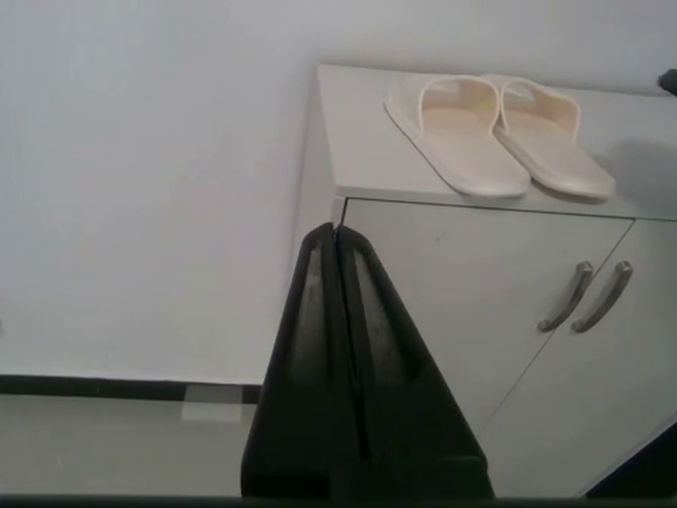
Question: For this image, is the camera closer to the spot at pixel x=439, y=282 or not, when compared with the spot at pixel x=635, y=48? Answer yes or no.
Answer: yes

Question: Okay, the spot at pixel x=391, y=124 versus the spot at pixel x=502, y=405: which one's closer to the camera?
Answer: Going with the spot at pixel x=391, y=124.

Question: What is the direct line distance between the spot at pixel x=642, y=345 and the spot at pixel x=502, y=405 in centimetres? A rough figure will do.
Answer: Around 19 cm, point to point.

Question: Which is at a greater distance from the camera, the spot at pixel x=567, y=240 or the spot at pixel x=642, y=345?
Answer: The more distant is the spot at pixel x=642, y=345.

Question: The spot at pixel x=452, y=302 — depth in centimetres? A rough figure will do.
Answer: Maybe 50 cm.

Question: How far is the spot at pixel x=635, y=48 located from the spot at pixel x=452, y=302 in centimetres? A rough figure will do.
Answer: 51 cm

